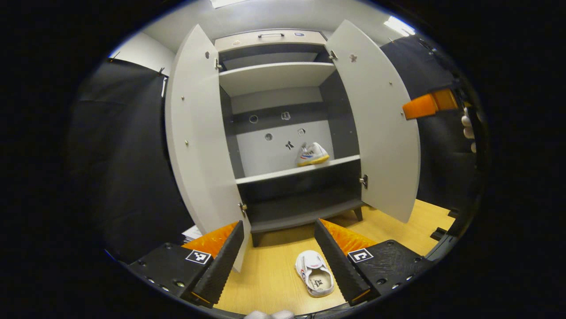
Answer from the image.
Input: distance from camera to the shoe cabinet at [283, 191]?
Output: 0.656 m
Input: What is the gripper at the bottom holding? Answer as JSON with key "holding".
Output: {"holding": null}
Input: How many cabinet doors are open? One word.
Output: Two
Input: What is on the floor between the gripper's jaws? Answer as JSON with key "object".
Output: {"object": "white shoe"}
